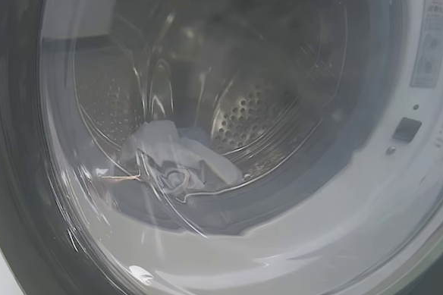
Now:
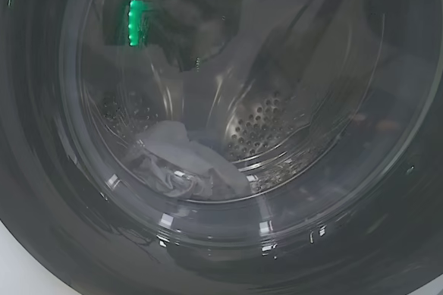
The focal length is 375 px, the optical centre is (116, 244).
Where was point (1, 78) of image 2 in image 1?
[4, 95]
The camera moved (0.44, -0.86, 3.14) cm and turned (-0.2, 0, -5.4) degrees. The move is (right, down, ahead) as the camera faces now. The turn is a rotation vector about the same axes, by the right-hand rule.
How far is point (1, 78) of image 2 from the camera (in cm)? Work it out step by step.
Same point in image 1: (4, 95)
Lens distortion: small
Corrected for the turn = (4, 95) rotated by (0.2, 0, 5.4) degrees = (18, 84)
Parallax in x = 18 - 1 = 17 px
Pixels from centre = 18 - 116 = -98 px
Depth = (focal length * move right - pixels from centre * move ahead) / parallax = (375 * 0.44 - (-98) * 3.14) / 17 = (165 - (-307.72)) / 17 = 472.72 / 17 = 27.8 cm
